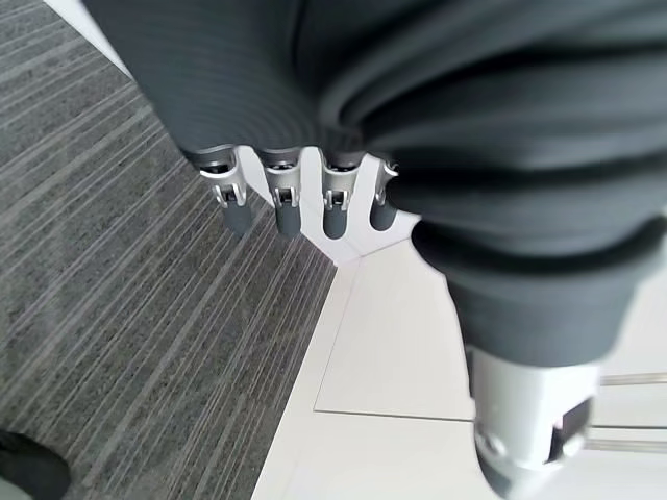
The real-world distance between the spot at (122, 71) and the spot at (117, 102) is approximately 7.5 centimetres.
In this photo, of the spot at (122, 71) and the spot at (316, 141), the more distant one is the spot at (122, 71).
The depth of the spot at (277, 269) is 75.7 centimetres.
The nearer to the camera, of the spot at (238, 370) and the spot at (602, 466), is the spot at (602, 466).
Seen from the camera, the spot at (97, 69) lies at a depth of 59.1 centimetres.
